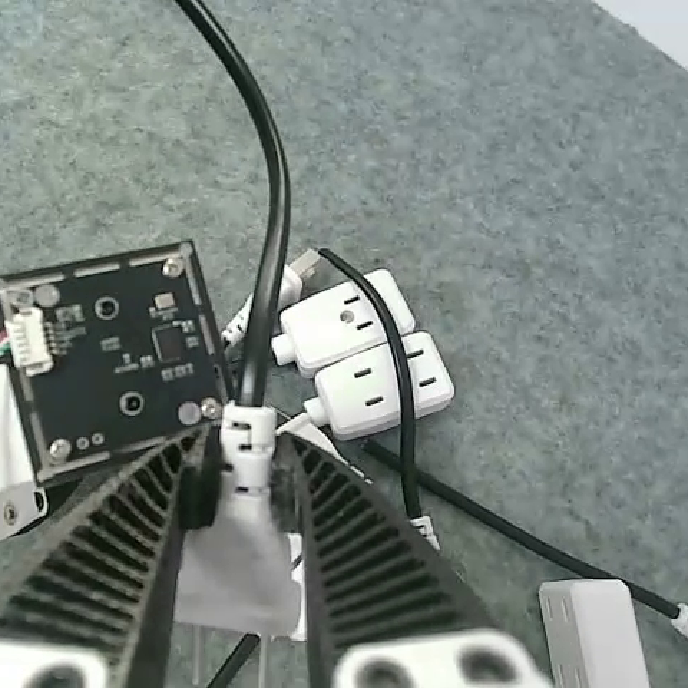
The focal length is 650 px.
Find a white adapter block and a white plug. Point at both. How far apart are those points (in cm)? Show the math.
White adapter block: at (589, 615), depth: about 24.0 cm
White plug: at (356, 402), depth: about 25.7 cm
Gap across the image: about 11.3 cm
Depth gap = 25.7 - 24.0 = 1.7 cm
Straight-line distance = sqrt(gap across the image^2 + depth gap^2) = sqrt(11.3^2 + 1.7^2) = 11.4 cm
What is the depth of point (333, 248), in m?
0.321
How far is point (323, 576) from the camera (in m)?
0.093
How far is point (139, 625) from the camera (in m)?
0.083
